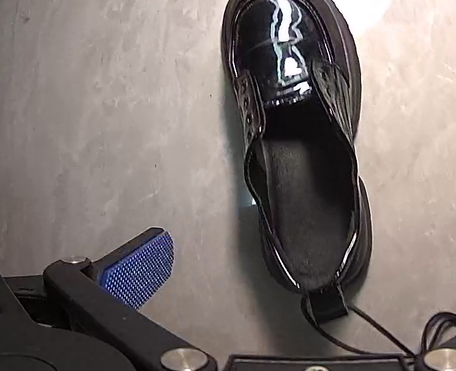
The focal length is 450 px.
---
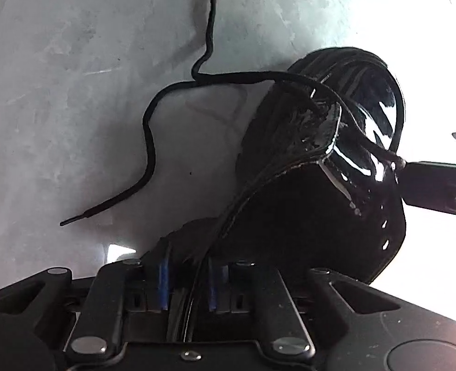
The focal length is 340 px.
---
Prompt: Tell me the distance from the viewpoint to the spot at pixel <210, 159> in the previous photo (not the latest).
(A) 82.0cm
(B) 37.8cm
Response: (B)

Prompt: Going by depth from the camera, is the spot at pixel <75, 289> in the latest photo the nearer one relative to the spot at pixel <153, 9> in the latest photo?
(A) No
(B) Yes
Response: (B)

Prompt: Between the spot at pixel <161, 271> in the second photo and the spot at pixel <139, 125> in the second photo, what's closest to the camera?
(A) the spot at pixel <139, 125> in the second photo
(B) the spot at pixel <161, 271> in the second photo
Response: (B)

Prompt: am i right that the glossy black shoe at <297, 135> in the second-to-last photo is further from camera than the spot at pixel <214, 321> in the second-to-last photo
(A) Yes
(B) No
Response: (B)

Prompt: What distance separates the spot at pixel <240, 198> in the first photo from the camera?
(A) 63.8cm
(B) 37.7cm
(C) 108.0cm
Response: (B)

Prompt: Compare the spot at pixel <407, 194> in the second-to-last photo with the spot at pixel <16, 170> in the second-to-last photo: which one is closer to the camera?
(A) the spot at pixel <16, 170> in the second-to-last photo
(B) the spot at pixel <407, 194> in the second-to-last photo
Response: (B)

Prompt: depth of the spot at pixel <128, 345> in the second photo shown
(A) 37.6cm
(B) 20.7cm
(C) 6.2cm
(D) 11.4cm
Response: (C)

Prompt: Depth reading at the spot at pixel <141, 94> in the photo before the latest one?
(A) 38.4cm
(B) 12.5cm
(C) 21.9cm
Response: (A)

